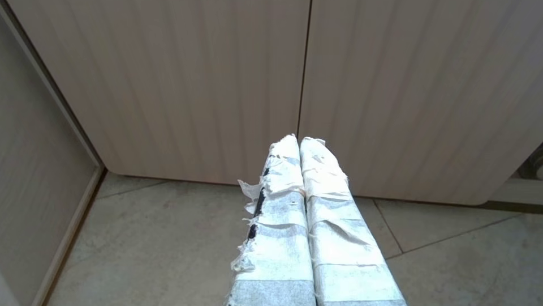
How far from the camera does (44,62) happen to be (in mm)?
591

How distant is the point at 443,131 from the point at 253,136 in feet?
1.085

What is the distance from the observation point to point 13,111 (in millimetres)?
597

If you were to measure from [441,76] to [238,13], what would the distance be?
300 millimetres

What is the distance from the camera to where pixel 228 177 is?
81.0 cm

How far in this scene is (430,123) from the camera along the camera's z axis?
2.023 ft

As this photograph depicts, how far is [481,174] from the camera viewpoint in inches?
27.90

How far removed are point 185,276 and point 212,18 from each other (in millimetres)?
497

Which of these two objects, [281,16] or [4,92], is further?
[4,92]

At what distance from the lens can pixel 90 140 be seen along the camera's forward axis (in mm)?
819

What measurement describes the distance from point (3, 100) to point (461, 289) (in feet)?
2.908

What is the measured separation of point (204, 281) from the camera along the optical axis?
0.731 m

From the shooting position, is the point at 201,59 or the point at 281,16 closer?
the point at 281,16

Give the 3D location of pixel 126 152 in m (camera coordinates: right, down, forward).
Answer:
(-0.301, -0.002, 0.769)

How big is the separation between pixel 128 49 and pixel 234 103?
181 millimetres

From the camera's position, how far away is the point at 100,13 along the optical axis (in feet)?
1.676

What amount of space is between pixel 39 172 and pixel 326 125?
525 millimetres

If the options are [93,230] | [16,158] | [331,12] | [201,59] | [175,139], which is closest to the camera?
[331,12]

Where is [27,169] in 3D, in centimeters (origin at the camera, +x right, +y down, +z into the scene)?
(-42.4, 2.8, 63.7)

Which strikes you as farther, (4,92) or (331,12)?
(4,92)

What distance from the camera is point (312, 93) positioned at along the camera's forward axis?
592mm

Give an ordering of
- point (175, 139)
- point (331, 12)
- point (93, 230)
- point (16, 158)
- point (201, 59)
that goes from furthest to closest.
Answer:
1. point (93, 230)
2. point (175, 139)
3. point (16, 158)
4. point (201, 59)
5. point (331, 12)

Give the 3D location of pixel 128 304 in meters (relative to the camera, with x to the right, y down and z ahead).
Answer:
(-0.277, 0.293, 0.698)
